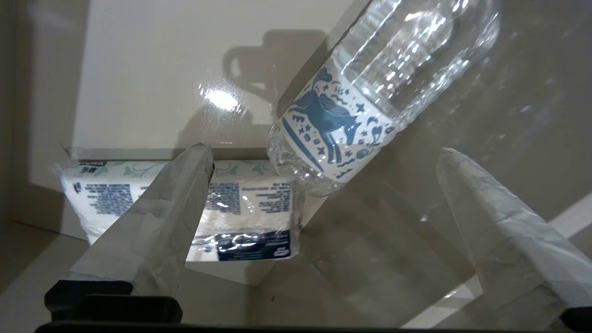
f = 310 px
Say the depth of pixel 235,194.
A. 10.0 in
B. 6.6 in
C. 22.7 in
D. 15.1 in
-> A
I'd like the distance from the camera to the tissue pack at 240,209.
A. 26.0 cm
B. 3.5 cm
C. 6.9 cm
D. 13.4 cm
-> A
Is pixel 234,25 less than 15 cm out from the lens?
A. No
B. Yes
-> A
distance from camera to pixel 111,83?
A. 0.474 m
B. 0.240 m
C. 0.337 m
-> B
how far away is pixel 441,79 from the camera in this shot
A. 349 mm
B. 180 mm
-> B
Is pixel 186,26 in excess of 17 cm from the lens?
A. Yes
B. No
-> A
